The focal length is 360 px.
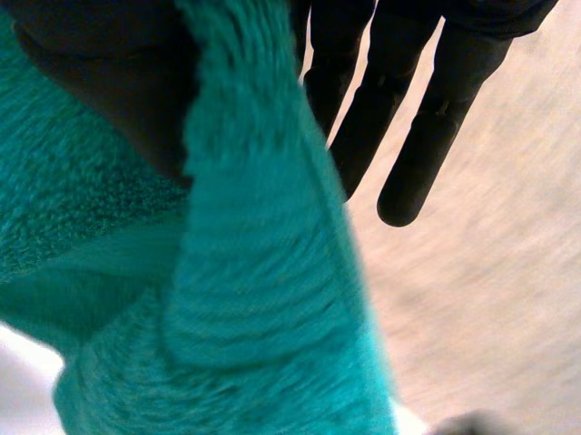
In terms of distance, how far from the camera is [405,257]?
1.835 feet

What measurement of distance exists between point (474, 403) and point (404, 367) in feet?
0.375

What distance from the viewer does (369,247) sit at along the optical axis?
0.571 m

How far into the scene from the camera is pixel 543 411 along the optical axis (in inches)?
20.67

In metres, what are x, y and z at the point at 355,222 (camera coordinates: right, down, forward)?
(0.109, 0.013, 0.575)

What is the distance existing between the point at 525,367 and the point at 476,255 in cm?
18.2

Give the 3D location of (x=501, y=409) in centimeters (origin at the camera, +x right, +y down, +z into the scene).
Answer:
(32.6, 29.7, 53.8)

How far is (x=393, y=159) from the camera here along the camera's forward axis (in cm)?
55.6

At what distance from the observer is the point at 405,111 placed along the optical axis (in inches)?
21.54

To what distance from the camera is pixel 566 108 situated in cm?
49.7

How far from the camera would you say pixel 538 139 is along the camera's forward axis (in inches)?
19.96

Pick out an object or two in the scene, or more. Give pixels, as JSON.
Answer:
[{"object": "towel", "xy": [253, 272]}]

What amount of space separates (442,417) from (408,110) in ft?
1.590

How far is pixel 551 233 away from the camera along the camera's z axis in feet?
1.672

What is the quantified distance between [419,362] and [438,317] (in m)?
0.079
